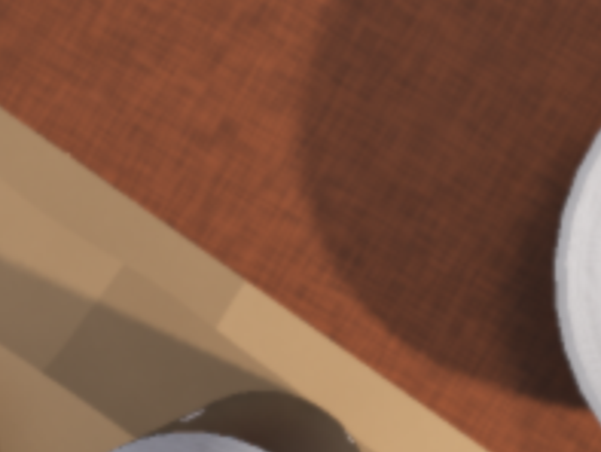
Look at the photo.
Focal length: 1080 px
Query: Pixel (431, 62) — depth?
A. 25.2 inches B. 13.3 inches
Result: B
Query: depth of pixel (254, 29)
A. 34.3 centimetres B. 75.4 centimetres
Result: A
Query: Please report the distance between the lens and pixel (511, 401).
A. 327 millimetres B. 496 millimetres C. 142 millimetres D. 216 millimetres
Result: A
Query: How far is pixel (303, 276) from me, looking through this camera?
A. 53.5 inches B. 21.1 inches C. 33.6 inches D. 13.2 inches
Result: D
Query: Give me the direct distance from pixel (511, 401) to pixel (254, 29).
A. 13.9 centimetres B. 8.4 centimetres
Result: A
